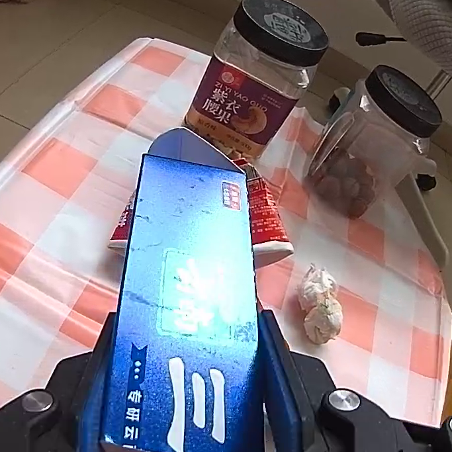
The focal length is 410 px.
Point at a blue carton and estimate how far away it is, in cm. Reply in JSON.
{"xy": [182, 397], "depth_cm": 9.2}
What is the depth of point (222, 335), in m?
0.106
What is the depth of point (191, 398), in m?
0.092
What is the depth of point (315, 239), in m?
0.428
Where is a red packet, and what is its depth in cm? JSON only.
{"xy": [271, 244], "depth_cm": 32.6}
